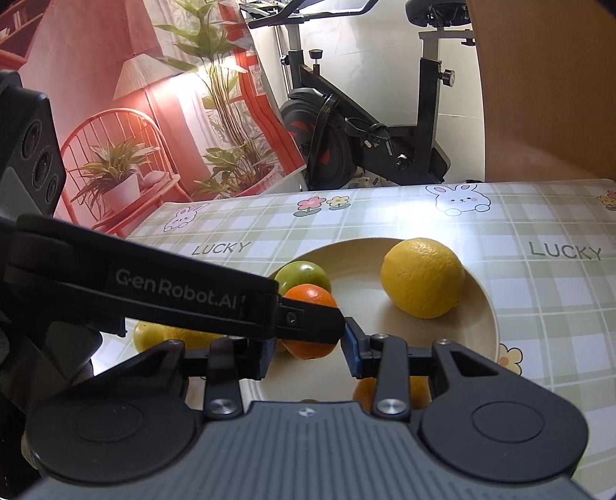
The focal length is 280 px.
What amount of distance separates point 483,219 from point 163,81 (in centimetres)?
101.1

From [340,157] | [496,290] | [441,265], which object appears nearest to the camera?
[441,265]

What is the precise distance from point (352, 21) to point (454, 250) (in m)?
1.27

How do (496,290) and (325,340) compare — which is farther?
(496,290)

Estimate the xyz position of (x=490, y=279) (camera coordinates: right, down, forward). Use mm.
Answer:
(159, 23, 207)

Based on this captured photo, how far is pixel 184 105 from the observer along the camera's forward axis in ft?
2.85

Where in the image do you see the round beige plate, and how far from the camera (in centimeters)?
[481,303], 16.8 centimeters

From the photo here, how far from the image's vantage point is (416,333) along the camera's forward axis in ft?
0.62

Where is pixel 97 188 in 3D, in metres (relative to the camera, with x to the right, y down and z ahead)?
(-0.664, -0.204, 0.722)

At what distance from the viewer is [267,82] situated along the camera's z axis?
1.08m

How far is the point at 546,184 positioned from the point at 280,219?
15.14 inches

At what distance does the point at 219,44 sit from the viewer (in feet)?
2.77

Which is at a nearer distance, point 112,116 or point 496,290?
point 496,290

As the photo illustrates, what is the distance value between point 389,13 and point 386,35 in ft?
0.36

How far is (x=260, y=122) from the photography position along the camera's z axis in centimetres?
112.0

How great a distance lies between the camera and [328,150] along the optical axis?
3.876 ft

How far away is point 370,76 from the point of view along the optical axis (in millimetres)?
1135

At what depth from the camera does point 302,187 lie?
4.229 ft
